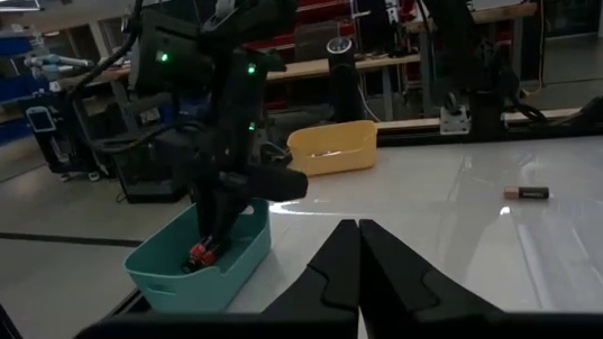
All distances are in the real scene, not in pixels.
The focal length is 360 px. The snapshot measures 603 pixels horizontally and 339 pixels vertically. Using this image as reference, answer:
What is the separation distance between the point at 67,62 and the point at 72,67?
0.213ft

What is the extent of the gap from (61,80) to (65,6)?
1686 mm

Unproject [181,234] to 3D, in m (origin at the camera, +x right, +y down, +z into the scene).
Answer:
(-0.139, 0.075, 0.430)

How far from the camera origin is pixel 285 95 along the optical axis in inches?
142.56

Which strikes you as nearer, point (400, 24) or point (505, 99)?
point (505, 99)

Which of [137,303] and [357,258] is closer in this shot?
[357,258]

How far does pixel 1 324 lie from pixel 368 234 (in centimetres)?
167.6

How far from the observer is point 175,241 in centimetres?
42.1

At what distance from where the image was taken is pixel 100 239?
250.2cm

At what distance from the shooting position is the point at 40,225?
2.935m

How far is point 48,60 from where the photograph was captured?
3643 mm

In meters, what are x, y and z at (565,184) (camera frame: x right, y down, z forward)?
(0.344, 0.020, 0.451)

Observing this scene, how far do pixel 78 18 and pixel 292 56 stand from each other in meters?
2.993

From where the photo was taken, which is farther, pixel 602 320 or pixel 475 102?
pixel 475 102

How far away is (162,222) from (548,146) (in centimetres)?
246.1

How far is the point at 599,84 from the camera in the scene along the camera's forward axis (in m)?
3.308

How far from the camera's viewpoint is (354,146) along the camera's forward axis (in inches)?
27.18

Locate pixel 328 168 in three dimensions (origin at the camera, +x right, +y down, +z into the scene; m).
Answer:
(0.048, -0.001, 0.629)

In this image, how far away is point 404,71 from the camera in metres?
3.412

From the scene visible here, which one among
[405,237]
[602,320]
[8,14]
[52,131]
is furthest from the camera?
[8,14]

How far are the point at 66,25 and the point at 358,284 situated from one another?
5.800 meters

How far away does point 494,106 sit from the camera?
61.7 centimetres

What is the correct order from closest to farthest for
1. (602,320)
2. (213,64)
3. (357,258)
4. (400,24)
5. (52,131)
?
(602,320)
(357,258)
(213,64)
(400,24)
(52,131)
